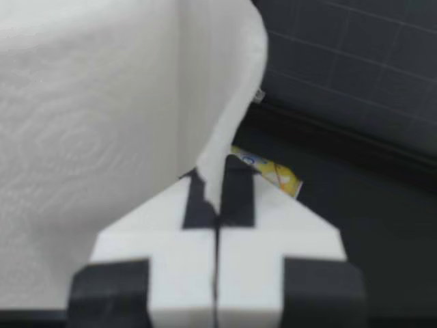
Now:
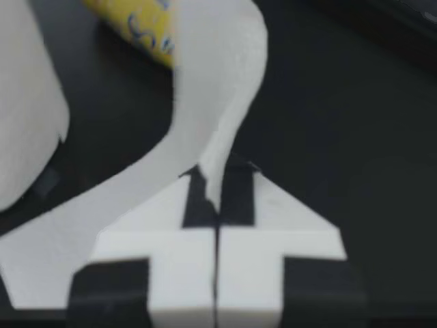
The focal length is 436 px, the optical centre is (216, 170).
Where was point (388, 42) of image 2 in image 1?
[418, 177]
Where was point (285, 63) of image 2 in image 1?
[344, 206]
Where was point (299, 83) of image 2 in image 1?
[363, 221]
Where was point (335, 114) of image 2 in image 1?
[405, 244]
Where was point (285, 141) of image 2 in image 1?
[374, 275]
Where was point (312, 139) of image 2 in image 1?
[396, 270]
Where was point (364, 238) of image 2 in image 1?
out of view
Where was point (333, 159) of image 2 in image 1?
[422, 286]
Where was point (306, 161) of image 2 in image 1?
[401, 291]
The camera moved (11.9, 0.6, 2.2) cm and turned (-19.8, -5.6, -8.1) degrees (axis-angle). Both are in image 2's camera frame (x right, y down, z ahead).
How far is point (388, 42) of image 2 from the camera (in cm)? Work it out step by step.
Same point in image 1: (418, 177)
Lens distortion: small
Without the rotation = (418, 177) rotated by (19.8, 5.6, 8.1) degrees = (491, 53)
Shift in x = 491 - 388 = 103 px
Pixels from centre = 491 - 216 = 275 px
Depth = (focal length * move right - pixels from centre * move ahead) / shift = (436 * 11.9 - 275 * 2.2) / 103 = (5188.4 - 605) / 103 = 4583.4 / 103 = 44.5 cm
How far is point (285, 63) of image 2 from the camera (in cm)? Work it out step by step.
Same point in image 1: (344, 206)
Lens distortion: small
Without the rotation = (344, 206) rotated by (19.8, 5.6, 8.1) degrees = (400, 74)
Shift in x = 400 - 285 = 115 px
Pixels from centre = 400 - 216 = 184 px
Depth = (focal length * move right - pixels from centre * move ahead) / shift = (436 * 11.9 - 184 * 2.2) / 115 = (5188.4 - 404.8) / 115 = 4783.6 / 115 = 41.6 cm
